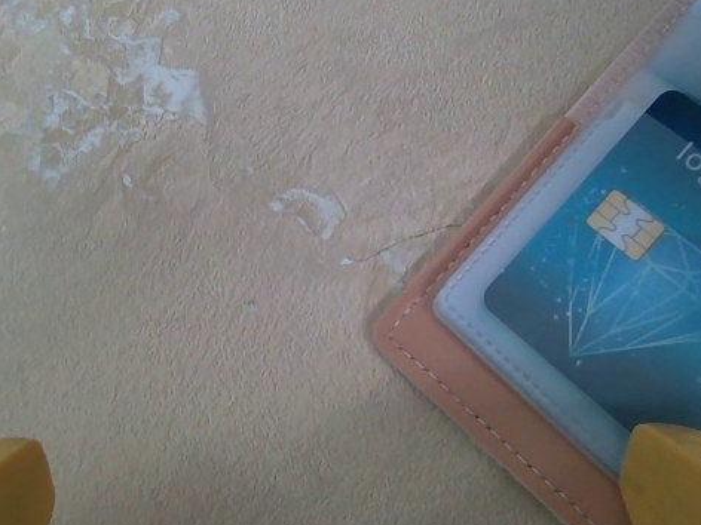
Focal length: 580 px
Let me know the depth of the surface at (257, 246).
About 0.118 metres
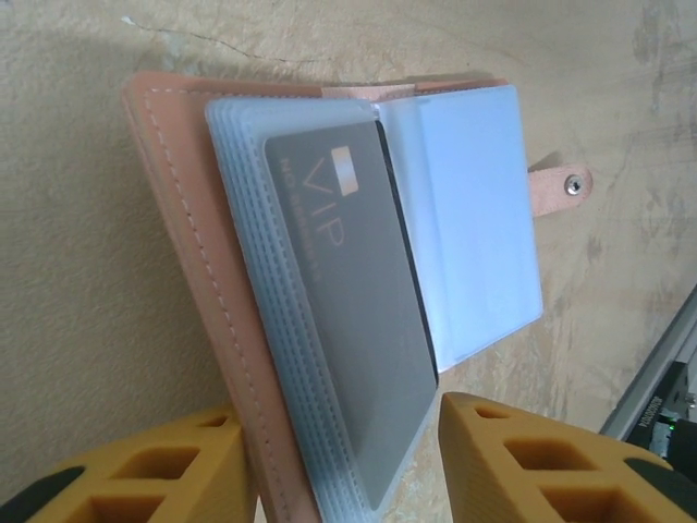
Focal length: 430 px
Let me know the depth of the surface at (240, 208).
About 0.075 metres
